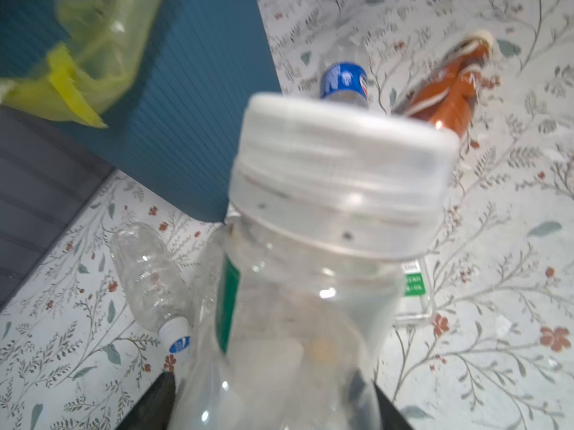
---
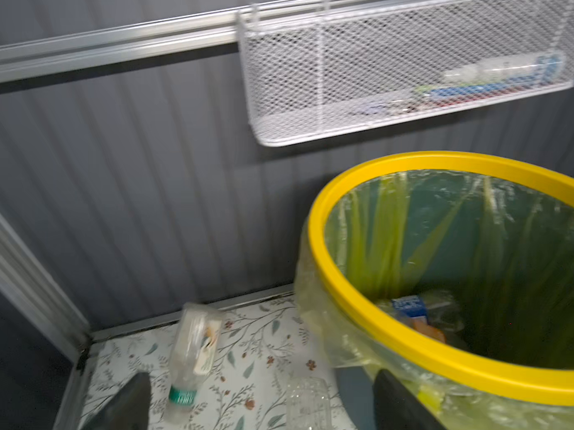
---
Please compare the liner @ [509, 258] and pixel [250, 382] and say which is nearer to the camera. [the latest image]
The liner @ [509, 258] is nearer the lens.

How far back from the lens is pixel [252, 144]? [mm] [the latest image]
Approximately 441 millimeters.

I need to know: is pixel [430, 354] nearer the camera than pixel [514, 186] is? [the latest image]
Yes

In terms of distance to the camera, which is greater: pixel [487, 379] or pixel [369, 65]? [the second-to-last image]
I think pixel [369, 65].

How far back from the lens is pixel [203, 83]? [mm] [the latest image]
Estimated at 378 millimeters.

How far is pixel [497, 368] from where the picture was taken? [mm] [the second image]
Depth: 168 millimeters.

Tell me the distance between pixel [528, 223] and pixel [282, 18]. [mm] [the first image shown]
Looks like 485 millimeters.

